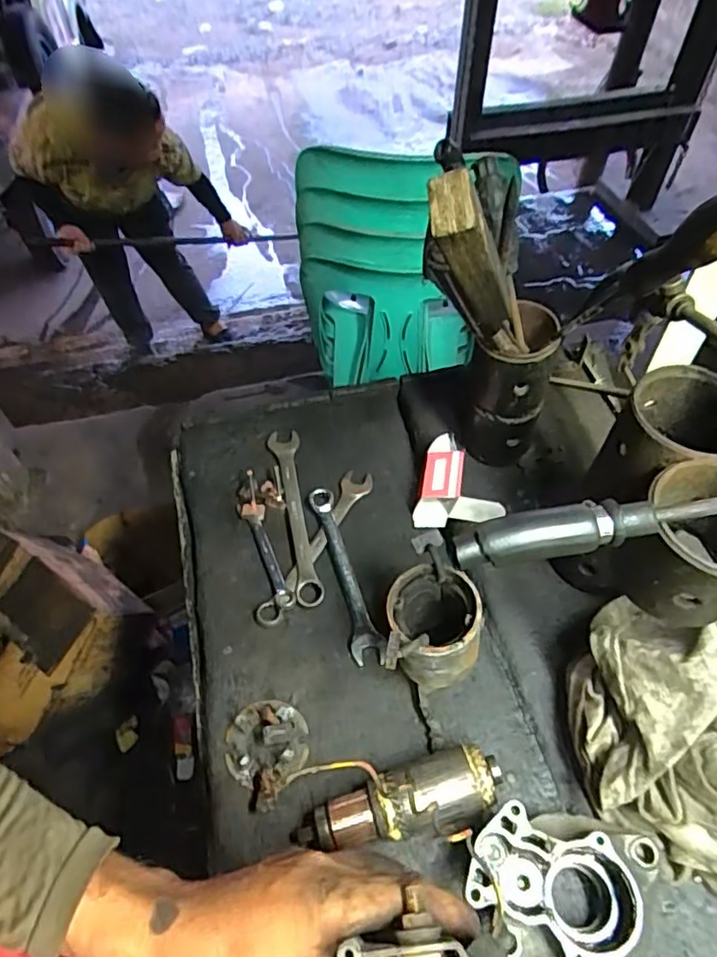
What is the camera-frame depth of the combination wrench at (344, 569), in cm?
60.7
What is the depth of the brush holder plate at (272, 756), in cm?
50.2
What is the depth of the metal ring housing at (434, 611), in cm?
50.6
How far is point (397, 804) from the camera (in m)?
0.436
